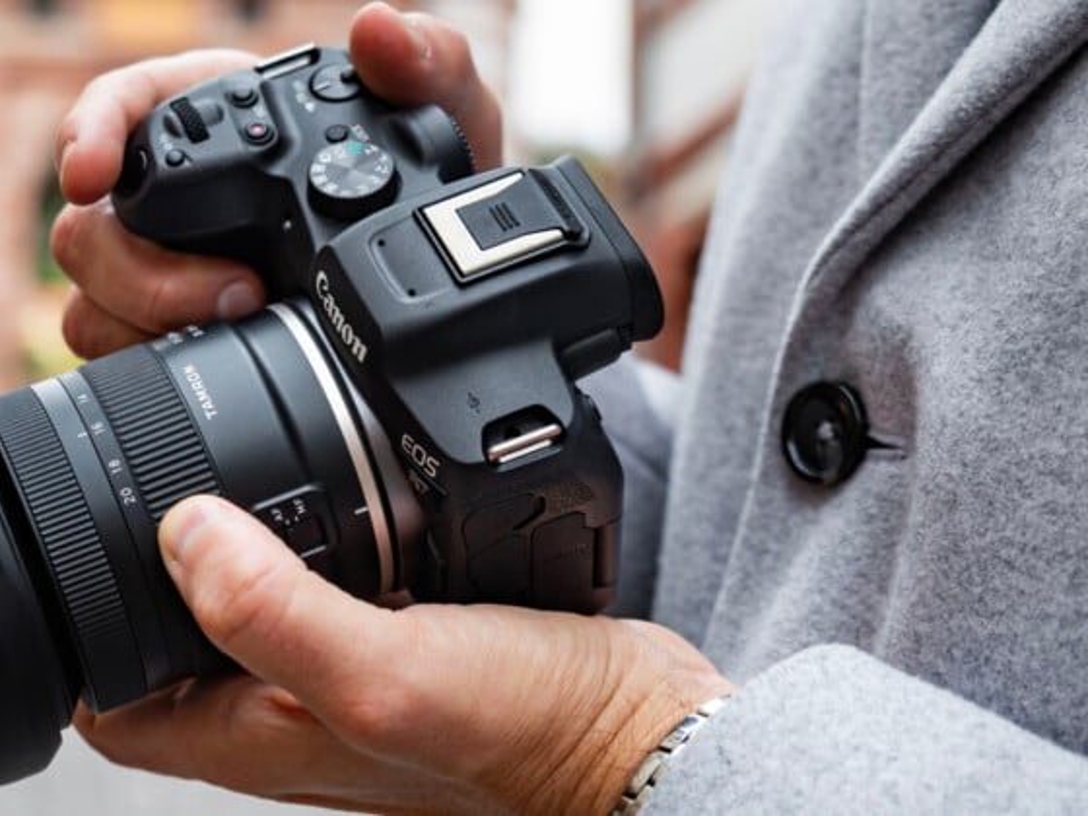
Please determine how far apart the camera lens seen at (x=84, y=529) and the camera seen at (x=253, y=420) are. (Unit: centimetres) 4.5
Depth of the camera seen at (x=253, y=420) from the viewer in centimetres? 52.9
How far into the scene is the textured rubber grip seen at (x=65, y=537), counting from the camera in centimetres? 52.3
